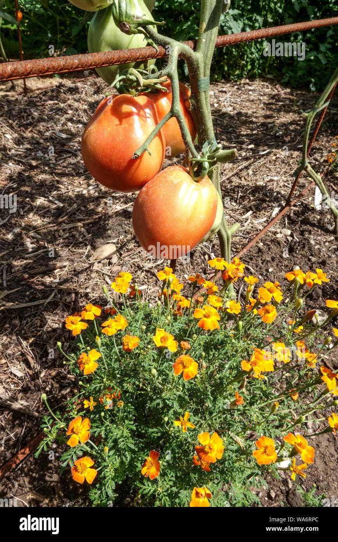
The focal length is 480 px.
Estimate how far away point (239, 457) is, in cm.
47.3
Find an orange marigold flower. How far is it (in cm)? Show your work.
Location: (301, 447)
Edge pixels: (288, 433), (313, 461)
Apparent span = sqrt((313 - 288)^2 + (461 - 433)^2) = 38 px
Actual span ≈ 3.4 cm
Distance = focal length * actual span / apparent span = 480 * 3.4 / 38 = 42.9 cm
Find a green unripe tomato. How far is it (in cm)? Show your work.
Location: (116, 38)
Edge pixels: (106, 82), (130, 0)
Apparent span = sqrt((130 - 106)^2 + (82 - 0)^2) = 85 px
Actual span ≈ 7.1 cm
Distance = focal length * actual span / apparent span = 480 * 7.1 / 85 = 40.1 cm
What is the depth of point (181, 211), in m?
0.371
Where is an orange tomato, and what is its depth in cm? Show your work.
Location: (122, 143)
Edge pixels: (119, 190), (125, 94)
Apparent span = sqrt((125 - 119)^2 + (190 - 94)^2) = 96 px
Actual span ≈ 7.5 cm
Distance = focal length * actual span / apparent span = 480 * 7.5 / 96 = 37.5 cm
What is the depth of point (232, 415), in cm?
52.4
